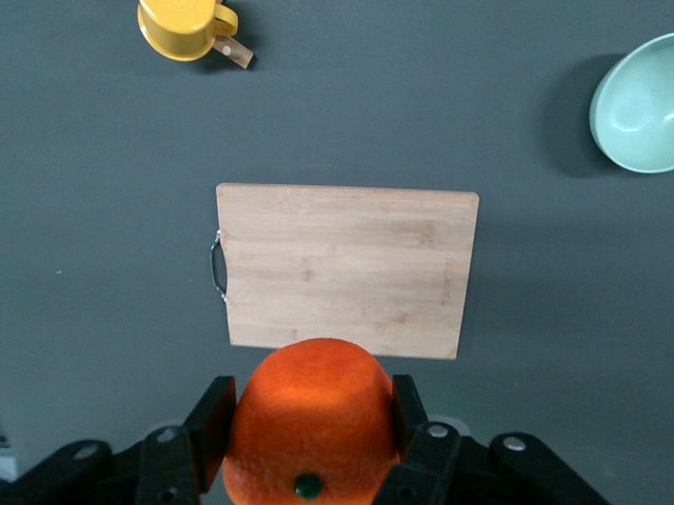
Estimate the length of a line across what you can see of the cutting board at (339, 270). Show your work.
Real size ≈ 32.4 cm
Opposite edges: (226, 265), (467, 276)
Size in pixels = √((467 - 226)² + (276 - 265)²) = 241 px
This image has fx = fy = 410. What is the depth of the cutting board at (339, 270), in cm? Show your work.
Distance = focal length × real size / size in pixels = 410 × 32.4 / 241 = 55.1 cm
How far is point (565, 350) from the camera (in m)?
0.58
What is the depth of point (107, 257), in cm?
58.3
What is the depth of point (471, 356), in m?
0.59
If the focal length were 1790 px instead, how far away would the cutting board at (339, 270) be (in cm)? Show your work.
Distance = focal length × real size / size in pixels = 1790 × 32.4 / 241 = 240.6 cm
